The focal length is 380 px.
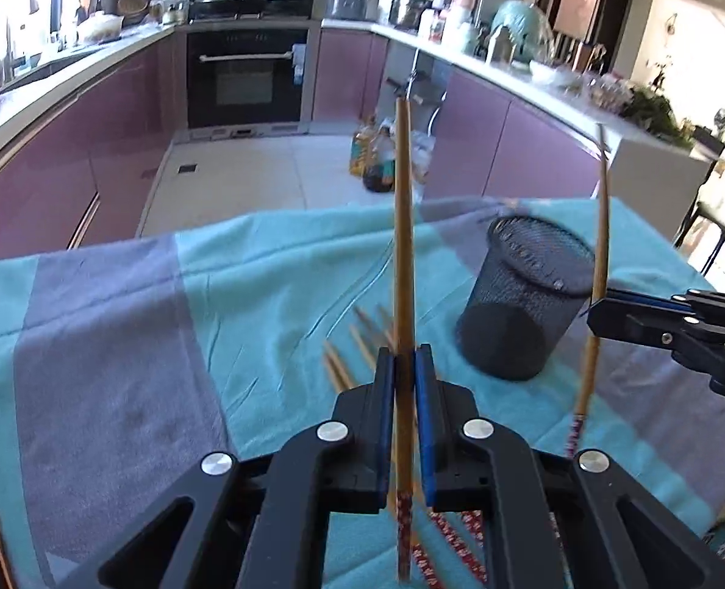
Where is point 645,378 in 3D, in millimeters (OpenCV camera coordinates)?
(260, 86, 271)

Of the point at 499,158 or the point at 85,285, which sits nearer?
the point at 85,285

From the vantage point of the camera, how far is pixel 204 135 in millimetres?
2091

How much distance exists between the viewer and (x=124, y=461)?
0.176 m

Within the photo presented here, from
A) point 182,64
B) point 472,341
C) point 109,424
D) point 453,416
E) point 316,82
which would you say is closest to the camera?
point 453,416

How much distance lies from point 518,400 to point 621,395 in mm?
107

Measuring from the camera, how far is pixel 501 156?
1.050m

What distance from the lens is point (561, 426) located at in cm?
23.4

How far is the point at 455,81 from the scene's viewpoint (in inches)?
48.43

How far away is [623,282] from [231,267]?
43.6 centimetres

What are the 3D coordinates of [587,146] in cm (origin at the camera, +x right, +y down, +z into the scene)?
(52.0, -34.1, 71.0)

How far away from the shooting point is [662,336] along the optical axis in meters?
0.129

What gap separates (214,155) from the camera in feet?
6.607

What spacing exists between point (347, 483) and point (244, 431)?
0.164 meters

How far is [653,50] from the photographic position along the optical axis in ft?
9.228

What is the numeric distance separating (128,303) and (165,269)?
47 millimetres

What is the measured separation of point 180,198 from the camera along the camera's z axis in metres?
1.666

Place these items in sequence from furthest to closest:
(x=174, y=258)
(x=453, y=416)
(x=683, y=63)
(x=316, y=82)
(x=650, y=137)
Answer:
(x=683, y=63), (x=316, y=82), (x=650, y=137), (x=174, y=258), (x=453, y=416)

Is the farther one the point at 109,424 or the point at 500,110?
the point at 500,110

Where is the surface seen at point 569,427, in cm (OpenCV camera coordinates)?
(14.8, 10.2, 23.3)

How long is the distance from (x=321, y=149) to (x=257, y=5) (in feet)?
3.473

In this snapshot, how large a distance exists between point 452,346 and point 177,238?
10.52 inches

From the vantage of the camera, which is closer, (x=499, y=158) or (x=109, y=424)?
(x=109, y=424)
